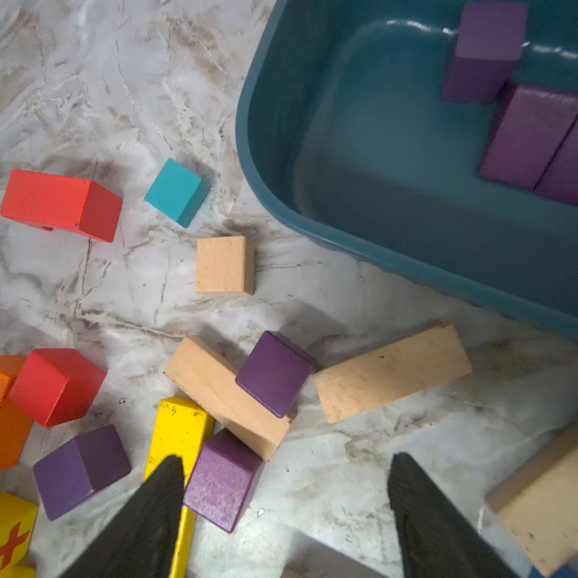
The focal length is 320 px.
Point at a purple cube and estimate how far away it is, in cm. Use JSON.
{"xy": [87, 464], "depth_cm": 17.2}
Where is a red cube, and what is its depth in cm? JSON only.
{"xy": [58, 384], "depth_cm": 17.9}
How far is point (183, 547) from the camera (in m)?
0.170
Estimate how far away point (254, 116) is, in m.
0.144
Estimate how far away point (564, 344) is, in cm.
16.2
